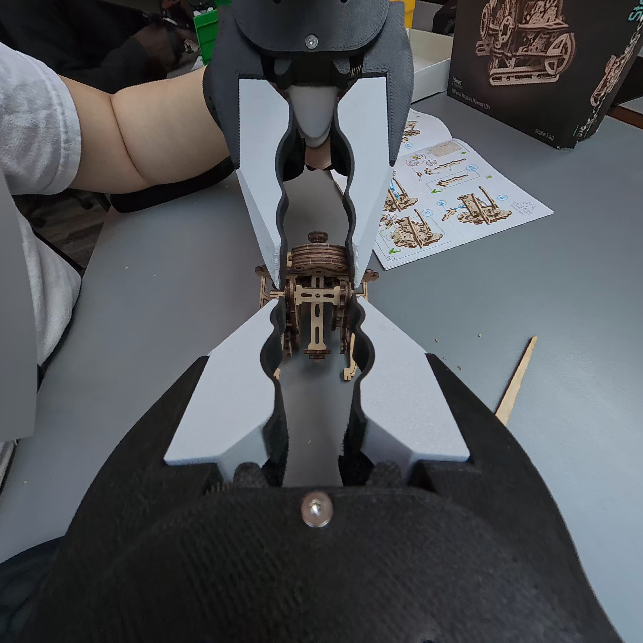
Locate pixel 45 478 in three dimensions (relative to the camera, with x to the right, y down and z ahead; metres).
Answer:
(-0.187, 0.106, 0.182)

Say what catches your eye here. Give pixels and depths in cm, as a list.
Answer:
- dark box (543, 66): 24.2 cm
- instruction sheet (462, 205): 24.3 cm

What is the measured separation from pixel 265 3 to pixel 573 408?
24.9 centimetres

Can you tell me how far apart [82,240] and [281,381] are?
2.39 m

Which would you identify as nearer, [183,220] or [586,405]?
[586,405]

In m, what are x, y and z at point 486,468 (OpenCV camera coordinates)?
(0.037, 0.033, 0.060)

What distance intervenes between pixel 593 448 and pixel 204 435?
0.583 ft

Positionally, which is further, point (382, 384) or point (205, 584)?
point (382, 384)

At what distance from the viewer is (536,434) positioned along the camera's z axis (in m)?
0.14

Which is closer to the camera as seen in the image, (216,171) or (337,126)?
(337,126)

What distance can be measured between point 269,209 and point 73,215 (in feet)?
9.24

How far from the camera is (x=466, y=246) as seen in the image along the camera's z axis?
0.708ft

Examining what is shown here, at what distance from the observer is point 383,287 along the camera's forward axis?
211mm

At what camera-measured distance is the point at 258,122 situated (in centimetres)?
13.3

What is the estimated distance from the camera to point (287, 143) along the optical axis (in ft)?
0.46

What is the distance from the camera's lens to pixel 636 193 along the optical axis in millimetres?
209

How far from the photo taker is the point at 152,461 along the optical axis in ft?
0.20

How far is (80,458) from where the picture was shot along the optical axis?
0.607ft
